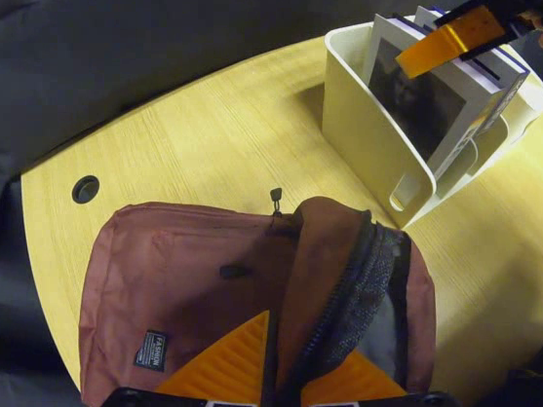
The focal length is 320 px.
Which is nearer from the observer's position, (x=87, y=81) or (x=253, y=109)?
(x=87, y=81)

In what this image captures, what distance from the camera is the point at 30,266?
1.352 ft

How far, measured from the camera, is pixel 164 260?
0.314 metres

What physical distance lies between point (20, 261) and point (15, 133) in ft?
0.824

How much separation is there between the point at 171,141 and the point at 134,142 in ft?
0.225

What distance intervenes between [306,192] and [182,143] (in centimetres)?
21.3

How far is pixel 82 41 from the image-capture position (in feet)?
0.955

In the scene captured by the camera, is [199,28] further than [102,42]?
Yes

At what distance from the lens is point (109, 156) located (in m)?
0.466

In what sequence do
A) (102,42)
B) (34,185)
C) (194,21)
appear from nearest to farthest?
(102,42) < (194,21) < (34,185)

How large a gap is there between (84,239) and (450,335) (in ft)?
1.732

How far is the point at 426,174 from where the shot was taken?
28.5 centimetres

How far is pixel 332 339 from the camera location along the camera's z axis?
0.107 meters

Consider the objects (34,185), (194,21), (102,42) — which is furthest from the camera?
(34,185)

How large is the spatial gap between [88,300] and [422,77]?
1.430ft

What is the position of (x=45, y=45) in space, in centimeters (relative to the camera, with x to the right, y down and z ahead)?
(-27.9, -21.8, 25.9)

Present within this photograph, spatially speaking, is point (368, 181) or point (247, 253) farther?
point (368, 181)

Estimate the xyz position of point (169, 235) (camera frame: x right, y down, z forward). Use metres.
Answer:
(-0.110, 0.039, 0.323)

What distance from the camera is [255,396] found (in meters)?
0.079

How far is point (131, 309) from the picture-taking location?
28.6cm

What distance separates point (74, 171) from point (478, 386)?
72.1cm

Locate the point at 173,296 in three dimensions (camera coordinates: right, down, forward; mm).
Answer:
(-102, 111, 301)

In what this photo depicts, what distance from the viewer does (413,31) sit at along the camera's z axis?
0.246m
